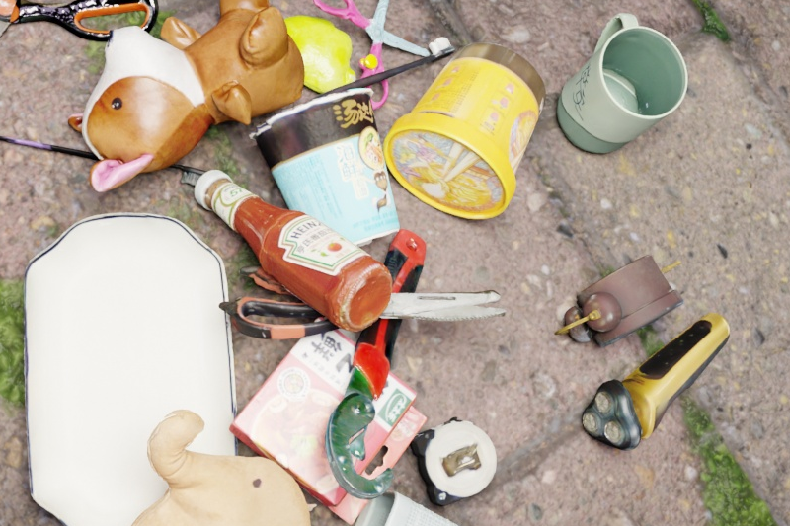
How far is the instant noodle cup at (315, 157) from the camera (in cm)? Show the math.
Opposite edges: (313, 98), (362, 246)
Actual span ≈ 13.2 cm
Span in pixels = √((362 - 313)² + (246 - 98)²) = 156 px
Focal length ≈ 910 px
Depth = focal length · actual span / span in pixels = 910 · 13.2 / 156 = 77.0 cm
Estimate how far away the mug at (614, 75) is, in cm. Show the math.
Opposite edges: (663, 34), (582, 150)
Actual span ≈ 12.8 cm
Span in pixels = √((663 - 582)² + (150 - 34)²) = 141 px
Depth = focal length · actual span / span in pixels = 910 · 12.8 / 141 = 82.6 cm
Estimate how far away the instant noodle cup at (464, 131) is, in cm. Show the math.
Opposite edges: (490, 43), (435, 208)
Actual span ≈ 15.2 cm
Span in pixels = √((490 - 435)² + (208 - 43)²) = 174 px
Depth = focal length · actual span / span in pixels = 910 · 15.2 / 174 = 79.5 cm
